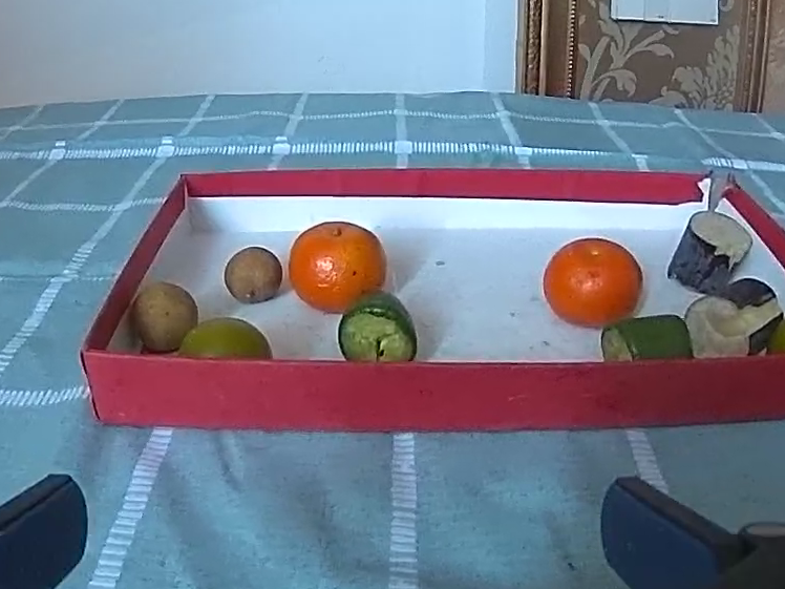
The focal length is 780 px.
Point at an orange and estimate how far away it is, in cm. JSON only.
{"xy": [334, 265], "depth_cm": 34.3}
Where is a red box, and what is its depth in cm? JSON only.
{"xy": [135, 387], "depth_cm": 28.1}
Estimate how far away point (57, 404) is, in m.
0.30
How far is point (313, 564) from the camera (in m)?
0.23
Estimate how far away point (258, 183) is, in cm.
43.9
